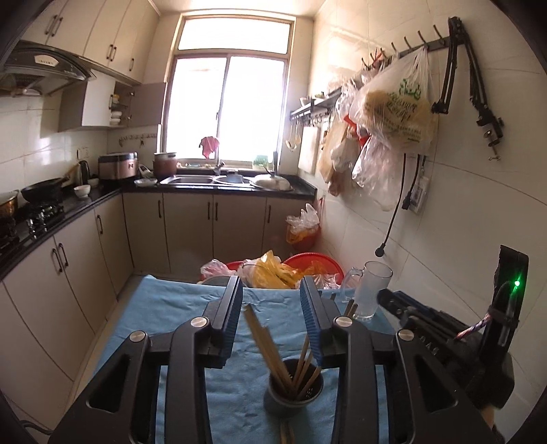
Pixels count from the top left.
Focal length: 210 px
How much farther off is the surface at (335, 232) than the surface at (369, 258)?
1: 0.48 metres 2: 0.16 metres 3: 0.34 metres 4: 0.23 metres

3

How far do you reckon the surface at (369, 258) is from the surface at (208, 258)?
1: 1.18 metres 2: 0.30 metres 3: 0.59 metres

1

The surface at (296, 154) is how far from the camera?
1: 0.87 metres 2: 1.81 metres

2

